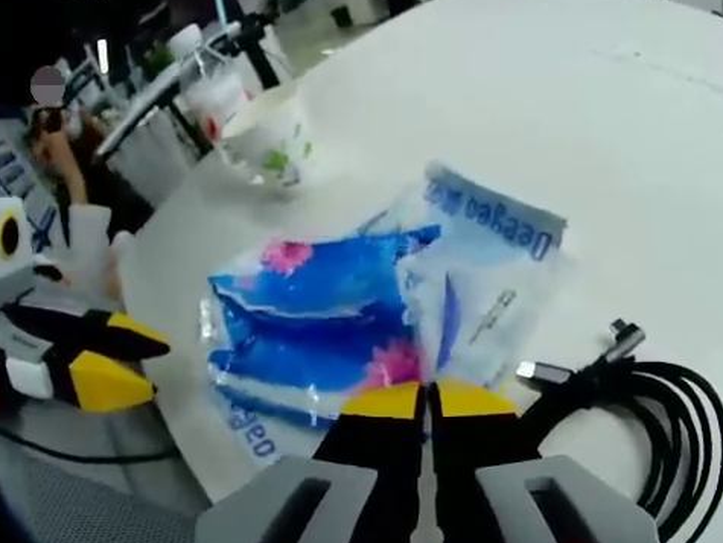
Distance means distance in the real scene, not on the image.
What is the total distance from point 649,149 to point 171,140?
5.129 feet

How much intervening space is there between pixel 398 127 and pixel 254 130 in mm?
137

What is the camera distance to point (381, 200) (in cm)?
23.2

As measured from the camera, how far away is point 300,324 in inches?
6.79

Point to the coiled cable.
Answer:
[659,437]

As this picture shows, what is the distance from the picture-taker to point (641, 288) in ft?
0.40

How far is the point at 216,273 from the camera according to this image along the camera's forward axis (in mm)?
265

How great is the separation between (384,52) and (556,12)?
327mm

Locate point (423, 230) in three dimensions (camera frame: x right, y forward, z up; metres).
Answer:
(0.036, 0.186, 0.024)

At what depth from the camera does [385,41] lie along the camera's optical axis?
1.510 ft

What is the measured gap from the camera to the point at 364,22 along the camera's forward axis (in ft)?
10.15

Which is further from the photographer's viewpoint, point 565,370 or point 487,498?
point 565,370

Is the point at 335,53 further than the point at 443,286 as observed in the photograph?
Yes

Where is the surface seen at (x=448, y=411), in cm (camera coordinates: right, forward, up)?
(2.3, 8.3, -4.0)

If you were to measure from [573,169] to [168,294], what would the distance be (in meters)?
0.37

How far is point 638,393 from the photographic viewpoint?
0.309 feet

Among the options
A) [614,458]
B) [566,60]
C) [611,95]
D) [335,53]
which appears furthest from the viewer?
[335,53]

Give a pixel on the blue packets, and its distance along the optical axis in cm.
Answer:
(358, 315), 16.1 cm

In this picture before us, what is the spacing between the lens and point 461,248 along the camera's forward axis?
6.78 inches
